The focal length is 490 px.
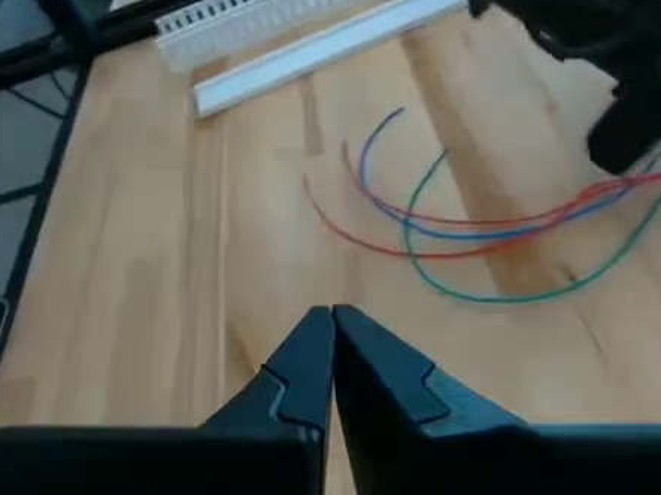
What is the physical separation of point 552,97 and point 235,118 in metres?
0.279

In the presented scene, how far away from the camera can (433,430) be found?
5.7 cm

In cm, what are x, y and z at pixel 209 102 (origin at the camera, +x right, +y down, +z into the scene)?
(-12.4, -14.8, 48.7)

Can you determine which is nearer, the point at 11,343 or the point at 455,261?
the point at 455,261

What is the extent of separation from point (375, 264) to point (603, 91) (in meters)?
0.218

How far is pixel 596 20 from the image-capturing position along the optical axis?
0.238 meters

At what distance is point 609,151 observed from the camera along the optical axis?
251 mm

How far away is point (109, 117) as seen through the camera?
0.531 metres

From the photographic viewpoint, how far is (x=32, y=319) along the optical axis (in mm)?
387

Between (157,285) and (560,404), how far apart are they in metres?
0.287

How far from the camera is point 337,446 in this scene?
278mm

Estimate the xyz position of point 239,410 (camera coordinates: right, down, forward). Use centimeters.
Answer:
(-1.2, 2.1, 6.1)

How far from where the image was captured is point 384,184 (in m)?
0.374

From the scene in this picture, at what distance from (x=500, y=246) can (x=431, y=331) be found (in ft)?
0.242

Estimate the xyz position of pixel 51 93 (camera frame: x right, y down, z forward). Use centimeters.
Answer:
(-35.8, -19.8, 59.7)

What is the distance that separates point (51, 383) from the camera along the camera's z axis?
0.346 m

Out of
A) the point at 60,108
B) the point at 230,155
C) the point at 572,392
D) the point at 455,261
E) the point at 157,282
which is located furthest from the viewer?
the point at 60,108

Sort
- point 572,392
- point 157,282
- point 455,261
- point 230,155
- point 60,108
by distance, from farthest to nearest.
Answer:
point 60,108 → point 230,155 → point 157,282 → point 455,261 → point 572,392

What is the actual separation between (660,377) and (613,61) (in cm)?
16.2

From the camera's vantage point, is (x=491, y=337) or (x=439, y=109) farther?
(x=439, y=109)

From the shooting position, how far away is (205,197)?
0.419 meters

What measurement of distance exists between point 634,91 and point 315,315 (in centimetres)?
21.6

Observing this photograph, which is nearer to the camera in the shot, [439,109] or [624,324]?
[624,324]
